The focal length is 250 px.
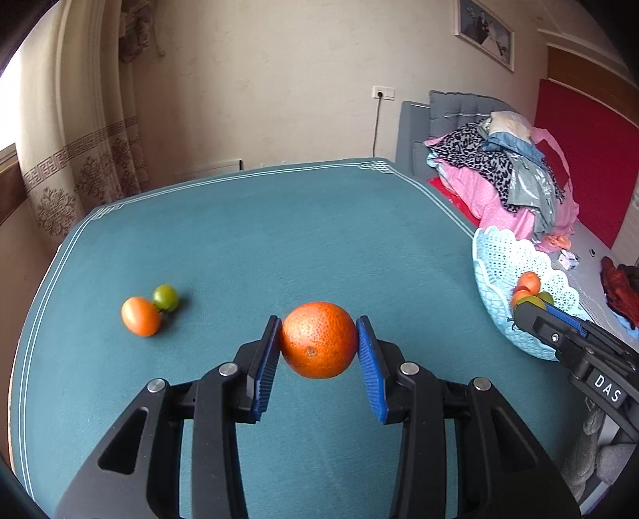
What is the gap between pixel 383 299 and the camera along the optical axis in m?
0.259

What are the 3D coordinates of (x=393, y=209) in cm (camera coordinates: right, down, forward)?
(13.1, -8.9, 40.1)

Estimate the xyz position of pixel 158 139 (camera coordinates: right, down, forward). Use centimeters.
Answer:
(-89.9, -69.6, 105.1)

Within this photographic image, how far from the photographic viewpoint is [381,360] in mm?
85

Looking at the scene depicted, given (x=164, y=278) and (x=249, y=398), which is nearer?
(x=249, y=398)

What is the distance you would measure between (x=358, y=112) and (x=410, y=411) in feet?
5.575

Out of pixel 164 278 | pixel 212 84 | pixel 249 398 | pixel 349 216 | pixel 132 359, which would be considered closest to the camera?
pixel 249 398

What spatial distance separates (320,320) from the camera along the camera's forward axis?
0.106 m

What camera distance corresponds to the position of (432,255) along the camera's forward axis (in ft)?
1.031

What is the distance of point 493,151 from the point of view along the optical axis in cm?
101.2

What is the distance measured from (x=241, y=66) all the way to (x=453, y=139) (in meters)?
1.392

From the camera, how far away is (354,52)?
110.0cm

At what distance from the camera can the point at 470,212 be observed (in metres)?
1.189

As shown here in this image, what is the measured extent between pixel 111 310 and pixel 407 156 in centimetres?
179.6

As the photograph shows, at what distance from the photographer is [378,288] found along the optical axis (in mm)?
271

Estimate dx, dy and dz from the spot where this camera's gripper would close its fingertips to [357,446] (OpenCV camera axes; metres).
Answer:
(0.031, 0.107, 0.017)

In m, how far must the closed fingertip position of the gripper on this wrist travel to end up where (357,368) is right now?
0.098

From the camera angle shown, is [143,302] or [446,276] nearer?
[143,302]

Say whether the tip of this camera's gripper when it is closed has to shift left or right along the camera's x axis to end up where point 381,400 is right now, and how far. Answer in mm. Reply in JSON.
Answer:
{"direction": "right", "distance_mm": 21}

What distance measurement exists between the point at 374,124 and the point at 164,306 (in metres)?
1.702

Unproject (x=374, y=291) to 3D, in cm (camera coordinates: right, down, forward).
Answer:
(6.4, 3.3, 26.8)

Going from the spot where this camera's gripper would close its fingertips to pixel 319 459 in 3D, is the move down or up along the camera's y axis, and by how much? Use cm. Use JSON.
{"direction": "down", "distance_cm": 11.3}

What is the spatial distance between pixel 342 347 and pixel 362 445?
4.55 inches

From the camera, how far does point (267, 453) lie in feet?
0.459

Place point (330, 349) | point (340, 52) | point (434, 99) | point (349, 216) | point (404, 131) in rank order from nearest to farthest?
point (330, 349), point (349, 216), point (340, 52), point (434, 99), point (404, 131)

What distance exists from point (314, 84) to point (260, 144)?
19.71 inches

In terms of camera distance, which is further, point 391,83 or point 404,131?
point 404,131
